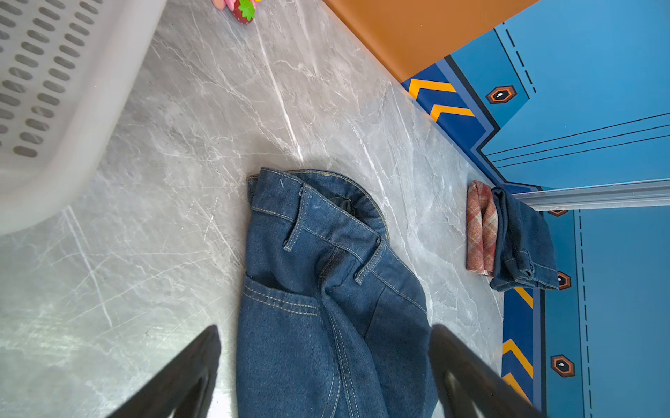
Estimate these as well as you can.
In the image, the sideways direction toward the pocket at column 287, row 368 for the gripper is left.
In the camera's frame, moving the pocket at column 287, row 368 to where the cloth at column 333, row 333 is takes 0.045 metres right, 0.025 metres up and 0.011 metres forward.
